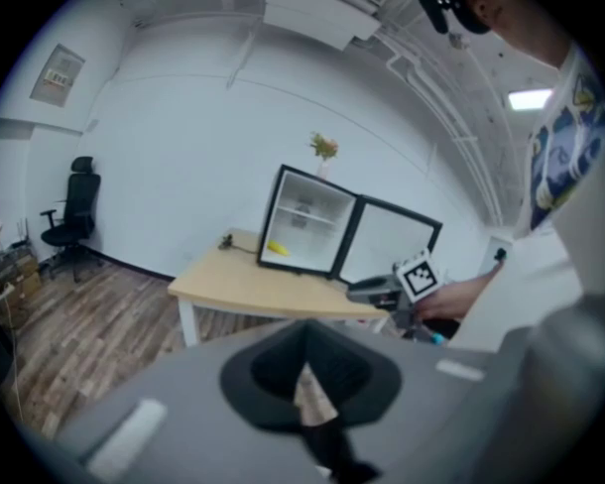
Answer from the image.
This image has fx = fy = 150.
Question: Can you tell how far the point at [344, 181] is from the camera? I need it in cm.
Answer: 144.8

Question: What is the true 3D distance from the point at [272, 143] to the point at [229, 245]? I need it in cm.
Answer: 98.5

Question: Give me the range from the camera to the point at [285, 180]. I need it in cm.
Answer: 71.5

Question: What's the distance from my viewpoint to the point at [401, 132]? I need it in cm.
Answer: 147.1

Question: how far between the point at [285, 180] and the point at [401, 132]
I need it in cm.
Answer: 190.5

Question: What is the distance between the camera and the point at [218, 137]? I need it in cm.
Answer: 106.1

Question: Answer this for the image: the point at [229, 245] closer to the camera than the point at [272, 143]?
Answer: yes

